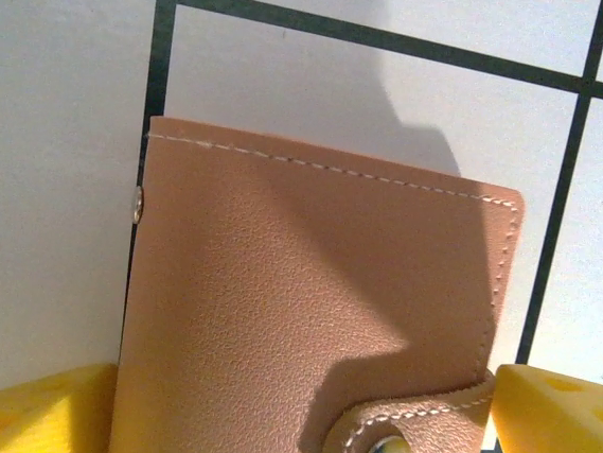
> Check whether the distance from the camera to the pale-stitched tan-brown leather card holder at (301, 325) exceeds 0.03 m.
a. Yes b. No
a
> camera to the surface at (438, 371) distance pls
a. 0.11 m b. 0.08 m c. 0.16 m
b
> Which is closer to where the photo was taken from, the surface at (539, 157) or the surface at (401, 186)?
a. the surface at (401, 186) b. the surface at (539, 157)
a
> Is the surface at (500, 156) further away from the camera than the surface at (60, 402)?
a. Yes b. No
a
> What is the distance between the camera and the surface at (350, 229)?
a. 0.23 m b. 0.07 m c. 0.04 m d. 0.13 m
b
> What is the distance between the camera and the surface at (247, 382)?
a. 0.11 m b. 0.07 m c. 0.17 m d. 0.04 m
b
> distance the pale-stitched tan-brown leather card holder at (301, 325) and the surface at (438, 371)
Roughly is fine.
0.03 m
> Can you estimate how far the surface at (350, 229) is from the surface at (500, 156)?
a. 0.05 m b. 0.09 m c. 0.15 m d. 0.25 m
a
